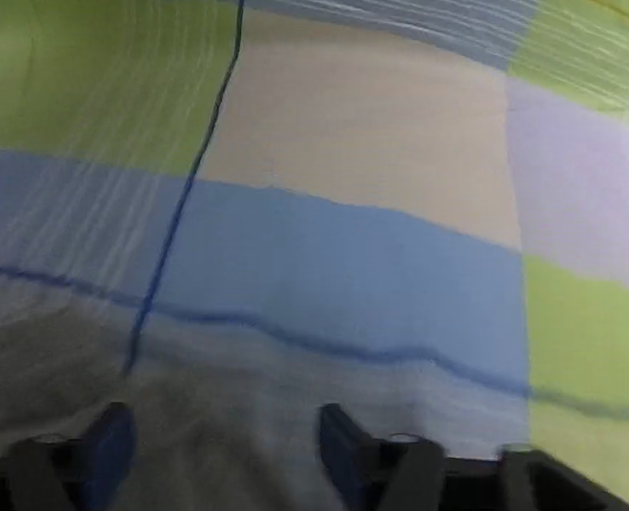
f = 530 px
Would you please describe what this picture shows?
A multicoloured checked fabric fills the view, with a greyish area at the lower left and dark gripper parts along the bottom edge.

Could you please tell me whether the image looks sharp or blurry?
Somewhat blurry.

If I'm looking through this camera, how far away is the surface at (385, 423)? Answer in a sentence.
The photo places the surface at (385, 423) at a depth of 6.9 inches.

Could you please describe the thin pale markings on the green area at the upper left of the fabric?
They are thin, light stripes running roughly parallel to each other.

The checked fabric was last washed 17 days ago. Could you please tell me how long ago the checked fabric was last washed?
The checked fabric was last washed 17 days ago.

